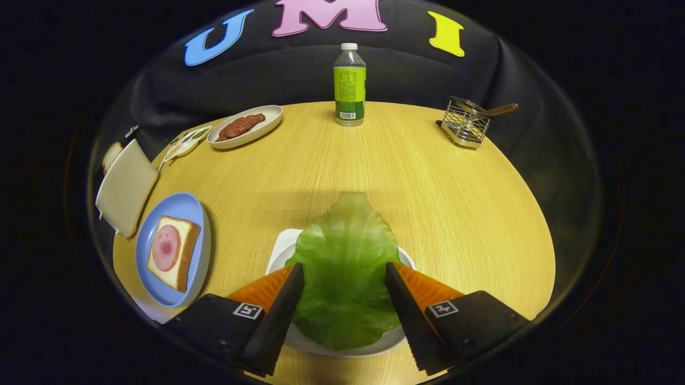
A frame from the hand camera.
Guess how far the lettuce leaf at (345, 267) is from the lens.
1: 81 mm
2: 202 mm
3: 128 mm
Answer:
3
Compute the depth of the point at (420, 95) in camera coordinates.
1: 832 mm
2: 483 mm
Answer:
2
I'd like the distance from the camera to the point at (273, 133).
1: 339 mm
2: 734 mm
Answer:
1
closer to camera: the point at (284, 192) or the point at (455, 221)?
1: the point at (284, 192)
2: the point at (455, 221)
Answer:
2
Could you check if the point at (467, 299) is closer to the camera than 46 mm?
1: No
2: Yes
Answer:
1
